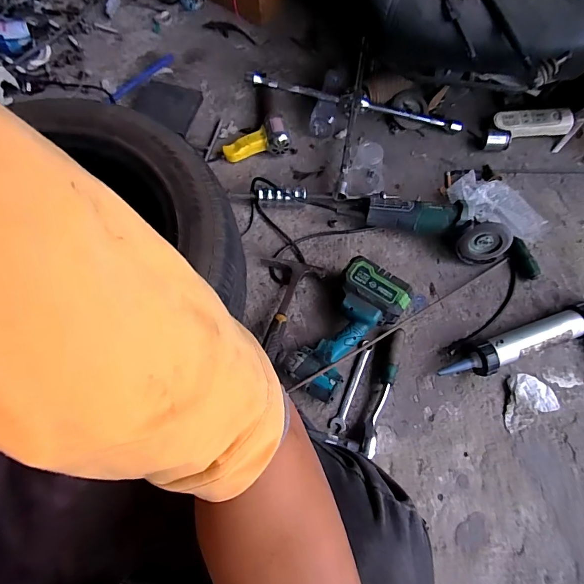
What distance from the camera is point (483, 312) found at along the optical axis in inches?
30.49

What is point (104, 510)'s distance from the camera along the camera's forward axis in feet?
0.91

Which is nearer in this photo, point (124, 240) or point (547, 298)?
point (124, 240)

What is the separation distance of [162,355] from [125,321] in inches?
0.74

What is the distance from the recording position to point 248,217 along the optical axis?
2.864 ft

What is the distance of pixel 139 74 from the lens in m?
1.06

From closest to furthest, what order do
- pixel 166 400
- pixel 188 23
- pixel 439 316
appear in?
pixel 166 400, pixel 439 316, pixel 188 23

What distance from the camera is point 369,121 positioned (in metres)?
0.99

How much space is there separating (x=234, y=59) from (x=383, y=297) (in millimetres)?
762

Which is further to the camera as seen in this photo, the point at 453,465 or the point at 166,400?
the point at 453,465

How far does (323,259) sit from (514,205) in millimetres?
400

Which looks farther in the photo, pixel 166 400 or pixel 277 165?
pixel 277 165

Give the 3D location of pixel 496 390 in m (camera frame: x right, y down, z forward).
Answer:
(0.377, 0.184, 0.705)

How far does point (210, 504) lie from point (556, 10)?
2.919 ft

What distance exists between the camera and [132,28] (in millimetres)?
1132

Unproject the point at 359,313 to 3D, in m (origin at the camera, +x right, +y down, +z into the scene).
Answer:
(0.122, 0.043, 0.708)

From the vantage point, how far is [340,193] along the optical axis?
2.778ft

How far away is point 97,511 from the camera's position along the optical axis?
280mm

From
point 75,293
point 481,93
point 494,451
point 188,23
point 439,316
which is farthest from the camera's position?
point 188,23

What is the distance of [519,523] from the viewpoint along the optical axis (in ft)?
2.00

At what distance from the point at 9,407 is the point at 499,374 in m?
0.78

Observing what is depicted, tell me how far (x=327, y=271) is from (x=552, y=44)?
0.53 m

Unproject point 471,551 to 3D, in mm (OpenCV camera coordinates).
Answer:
(293, 426, 595)
